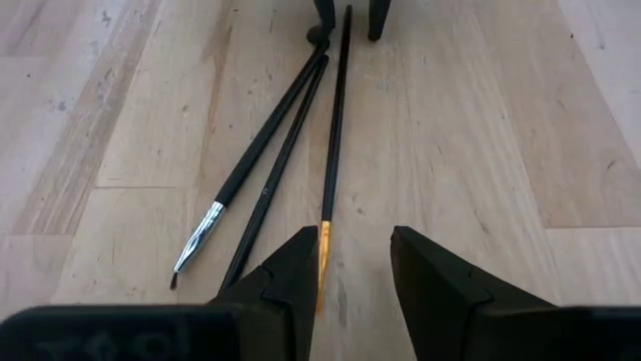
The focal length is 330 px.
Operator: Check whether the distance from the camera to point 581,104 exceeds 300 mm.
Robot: No
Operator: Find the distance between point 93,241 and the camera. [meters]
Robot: 0.130 m
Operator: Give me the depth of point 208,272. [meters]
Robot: 0.123 m
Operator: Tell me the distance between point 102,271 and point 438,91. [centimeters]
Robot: 16.8 cm
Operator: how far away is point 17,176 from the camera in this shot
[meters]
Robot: 0.146 m
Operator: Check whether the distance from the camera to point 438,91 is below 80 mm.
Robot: No
